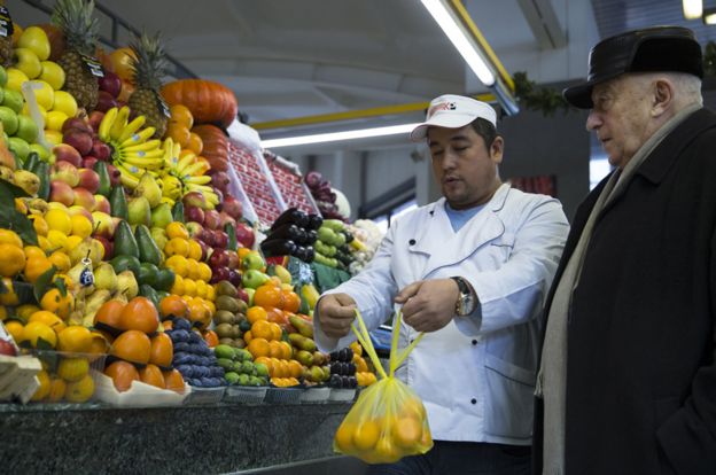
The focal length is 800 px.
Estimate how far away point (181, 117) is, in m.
4.422
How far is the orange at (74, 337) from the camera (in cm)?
222.9
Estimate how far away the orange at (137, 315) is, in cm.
243.9
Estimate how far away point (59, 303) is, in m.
2.338
